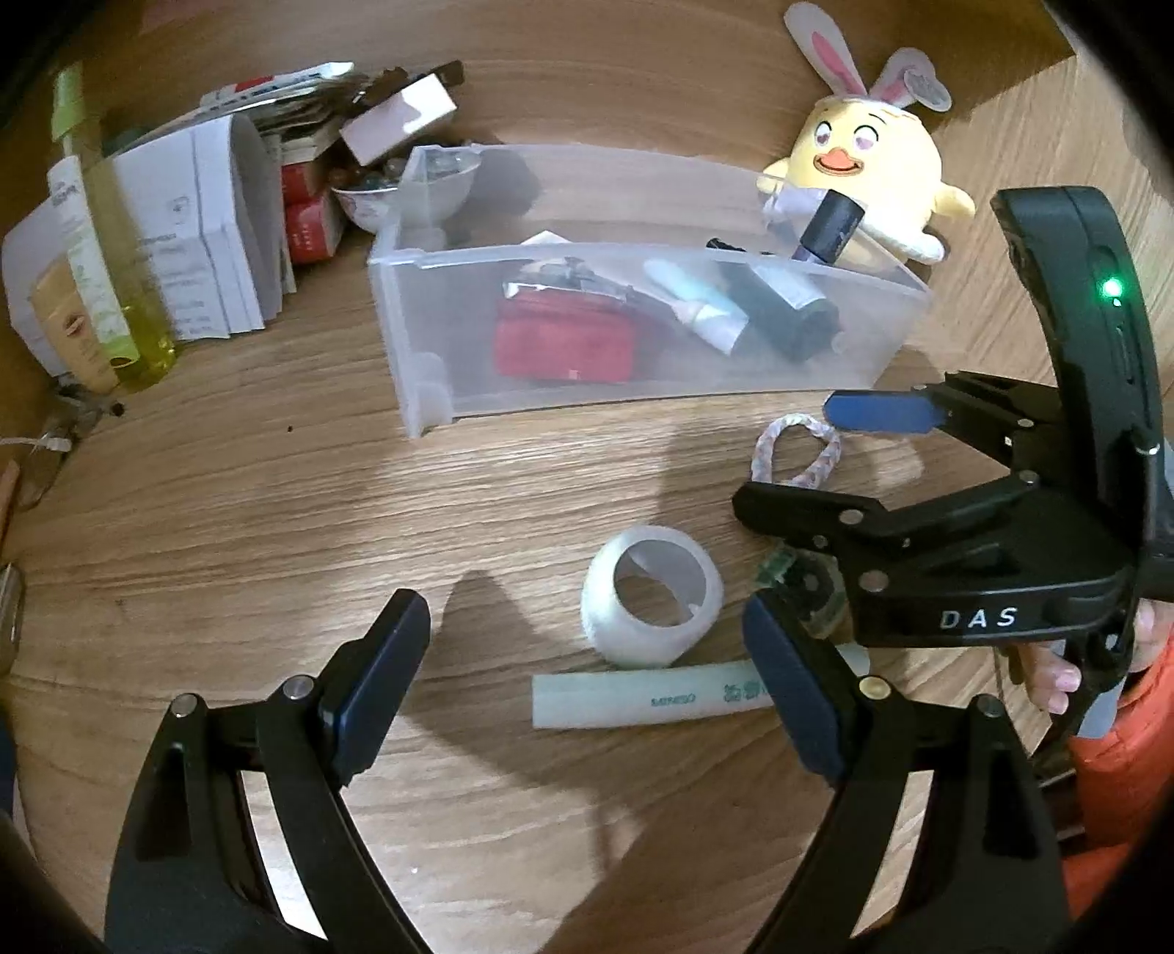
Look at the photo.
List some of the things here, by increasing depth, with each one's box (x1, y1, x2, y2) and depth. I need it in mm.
white plastic strip: [532, 643, 869, 729]; 107 mm
clear plastic bin: [368, 145, 930, 437]; 126 mm
white tape roll: [580, 525, 723, 668]; 131 mm
red box: [494, 289, 635, 383]; 151 mm
red box: [280, 157, 328, 206]; 186 mm
small white box: [341, 74, 456, 166]; 201 mm
red box: [285, 190, 346, 265]; 214 mm

